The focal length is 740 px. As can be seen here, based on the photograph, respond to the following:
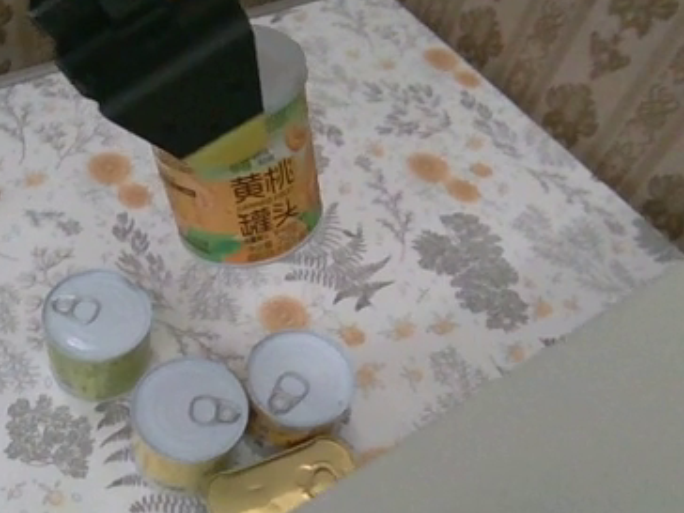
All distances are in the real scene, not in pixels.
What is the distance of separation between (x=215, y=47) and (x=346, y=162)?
47.8cm

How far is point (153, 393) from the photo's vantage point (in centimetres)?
45.7

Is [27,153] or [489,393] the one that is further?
[27,153]

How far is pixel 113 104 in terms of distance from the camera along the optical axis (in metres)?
0.249

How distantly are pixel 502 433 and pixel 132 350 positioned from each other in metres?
0.361

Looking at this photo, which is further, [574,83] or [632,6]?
[574,83]

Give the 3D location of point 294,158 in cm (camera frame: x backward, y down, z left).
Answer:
(-31.5, -4.1, 2.1)

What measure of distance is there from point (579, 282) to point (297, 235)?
1.376ft

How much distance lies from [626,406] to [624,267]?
572 mm

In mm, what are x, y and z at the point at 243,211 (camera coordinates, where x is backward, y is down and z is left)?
(-312, -19, 43)

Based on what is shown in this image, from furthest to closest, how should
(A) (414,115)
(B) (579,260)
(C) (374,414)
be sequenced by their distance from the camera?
(A) (414,115)
(B) (579,260)
(C) (374,414)

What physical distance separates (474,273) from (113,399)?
1.088ft

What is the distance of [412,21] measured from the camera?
89.8cm

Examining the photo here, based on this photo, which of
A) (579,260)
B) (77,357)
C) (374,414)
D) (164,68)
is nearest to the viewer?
(164,68)

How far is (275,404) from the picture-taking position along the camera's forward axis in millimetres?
476

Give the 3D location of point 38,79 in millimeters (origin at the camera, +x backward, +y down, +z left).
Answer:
(-705, -176, 301)

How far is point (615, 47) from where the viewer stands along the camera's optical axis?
0.744 m

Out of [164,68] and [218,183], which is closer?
[164,68]

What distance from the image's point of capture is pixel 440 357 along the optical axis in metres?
0.601

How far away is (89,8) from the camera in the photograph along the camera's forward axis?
0.238 meters

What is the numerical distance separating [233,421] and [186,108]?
25.6 centimetres

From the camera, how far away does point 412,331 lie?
0.611 m

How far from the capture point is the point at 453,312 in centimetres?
63.4
